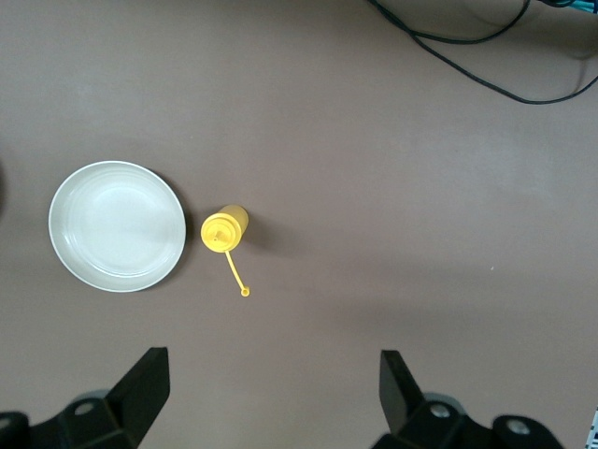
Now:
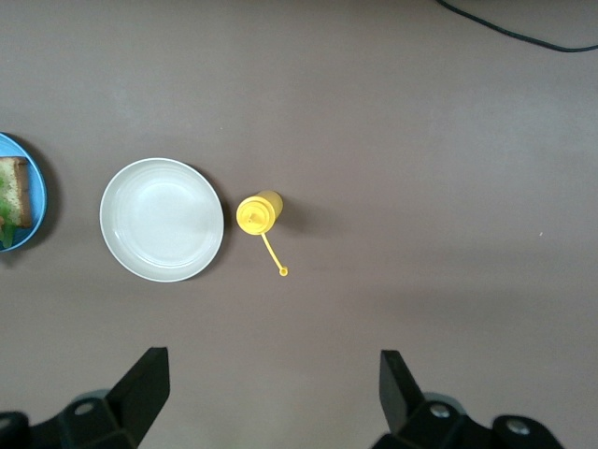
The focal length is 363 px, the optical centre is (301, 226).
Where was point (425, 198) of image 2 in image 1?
[389, 226]
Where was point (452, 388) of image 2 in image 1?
hidden
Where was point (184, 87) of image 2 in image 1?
[156, 91]
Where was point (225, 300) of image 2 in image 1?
[180, 314]
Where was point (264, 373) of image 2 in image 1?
[215, 392]
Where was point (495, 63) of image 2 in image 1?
[463, 104]
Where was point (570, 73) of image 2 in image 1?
[527, 122]
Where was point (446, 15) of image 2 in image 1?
[421, 54]
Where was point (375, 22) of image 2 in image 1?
[355, 51]
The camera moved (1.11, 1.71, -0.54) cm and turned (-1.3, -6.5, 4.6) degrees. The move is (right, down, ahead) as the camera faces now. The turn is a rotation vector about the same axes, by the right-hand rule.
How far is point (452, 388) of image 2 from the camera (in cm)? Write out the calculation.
In image 1: hidden, so can't triangulate
Depth by eye ≈ 62.7 cm
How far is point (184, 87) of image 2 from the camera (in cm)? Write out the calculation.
In image 1: (156, 91)
Lens distortion: small
Without the rotation = (156, 91) rotated by (1.3, 6.5, -4.6) degrees = (191, 97)
Parallax in y = 97 − 87 = 10 px
Pixels from centre = 97 − 226 = -129 px
Depth = (focal length × move down − pixels from centre × move ahead) / parallax = (363 × 1.71 − (-129) × (-0.54)) / 10 = (620.73 − 69.66) / 10 = 551.07 / 10 = 55.1 cm
